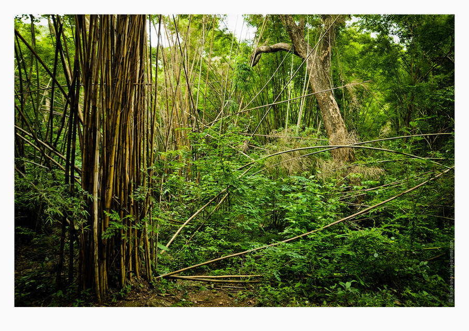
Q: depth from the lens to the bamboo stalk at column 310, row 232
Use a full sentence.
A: The bamboo stalk at column 310, row 232 has a depth from the camera of 3.95m.
